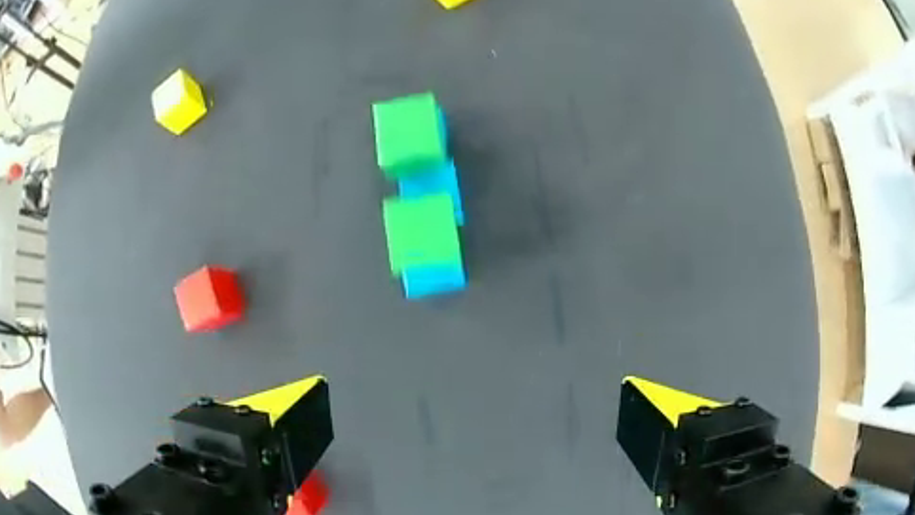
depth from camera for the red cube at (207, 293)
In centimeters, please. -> 18.6 centimetres.
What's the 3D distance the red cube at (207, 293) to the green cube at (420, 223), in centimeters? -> 13.7 centimetres.
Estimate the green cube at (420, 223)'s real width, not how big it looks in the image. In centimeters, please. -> 3.0 centimetres.
